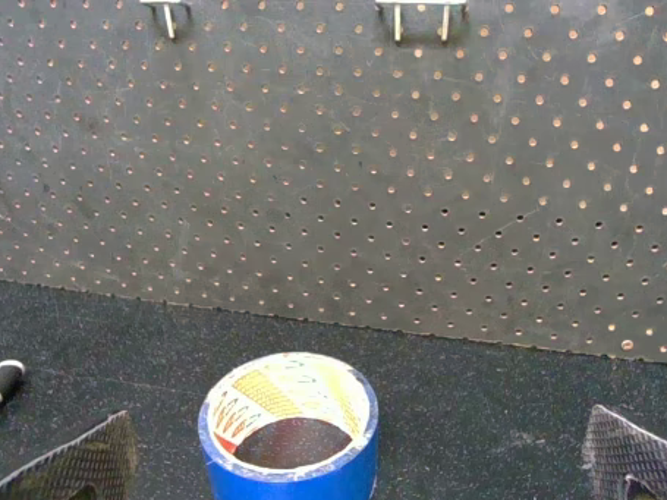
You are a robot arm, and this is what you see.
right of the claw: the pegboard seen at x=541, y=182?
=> Yes
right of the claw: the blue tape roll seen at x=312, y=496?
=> No
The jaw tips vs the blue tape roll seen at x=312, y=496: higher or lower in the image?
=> Higher
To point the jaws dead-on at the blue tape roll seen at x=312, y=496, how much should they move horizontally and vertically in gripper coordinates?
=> 2.4 cm to the left, 12.6 cm down
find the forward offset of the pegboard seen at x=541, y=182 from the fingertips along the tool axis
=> 23.5 cm
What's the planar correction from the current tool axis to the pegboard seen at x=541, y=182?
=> 11.5 cm to the right, 2.6 cm down
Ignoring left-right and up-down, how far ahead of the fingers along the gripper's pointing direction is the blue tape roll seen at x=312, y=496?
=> 7.3 cm
